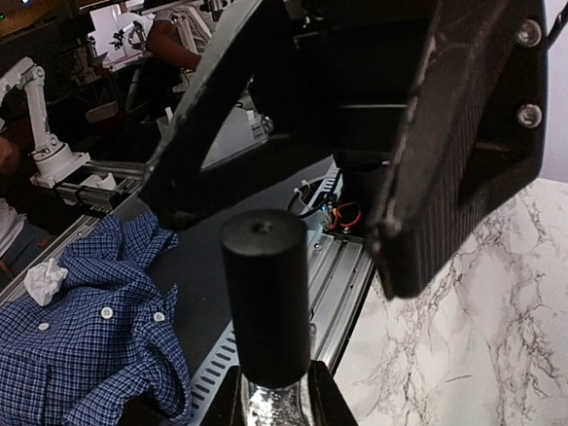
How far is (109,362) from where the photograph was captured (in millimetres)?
283

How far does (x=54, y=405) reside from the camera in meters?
0.239

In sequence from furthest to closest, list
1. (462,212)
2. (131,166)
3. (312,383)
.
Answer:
(131,166), (312,383), (462,212)

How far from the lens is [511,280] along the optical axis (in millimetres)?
344

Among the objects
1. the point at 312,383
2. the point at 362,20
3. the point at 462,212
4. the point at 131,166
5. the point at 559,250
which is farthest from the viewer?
the point at 131,166

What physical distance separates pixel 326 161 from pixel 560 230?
0.435 meters

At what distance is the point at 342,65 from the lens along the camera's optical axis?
0.110m

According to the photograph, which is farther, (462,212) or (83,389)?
(83,389)

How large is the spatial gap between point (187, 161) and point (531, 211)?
1.783 ft

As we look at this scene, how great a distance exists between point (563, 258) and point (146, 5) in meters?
0.980

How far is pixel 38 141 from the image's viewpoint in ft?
2.324

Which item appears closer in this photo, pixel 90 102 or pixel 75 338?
pixel 75 338

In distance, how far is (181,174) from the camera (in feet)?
0.254

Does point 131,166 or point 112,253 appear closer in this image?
point 112,253

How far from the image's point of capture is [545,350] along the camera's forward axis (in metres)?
0.262

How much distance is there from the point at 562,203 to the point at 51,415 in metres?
0.751

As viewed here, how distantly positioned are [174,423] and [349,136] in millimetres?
313

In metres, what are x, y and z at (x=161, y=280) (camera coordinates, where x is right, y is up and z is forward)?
(-0.170, -0.095, 0.442)

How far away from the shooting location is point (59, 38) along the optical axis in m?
2.340

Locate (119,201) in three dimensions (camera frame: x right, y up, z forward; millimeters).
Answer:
(-339, 23, 635)

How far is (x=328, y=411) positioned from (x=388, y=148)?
0.092 m

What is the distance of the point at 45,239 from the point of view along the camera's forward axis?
0.653 m

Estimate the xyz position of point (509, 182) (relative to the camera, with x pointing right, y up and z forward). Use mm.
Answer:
(53, 7, 67)
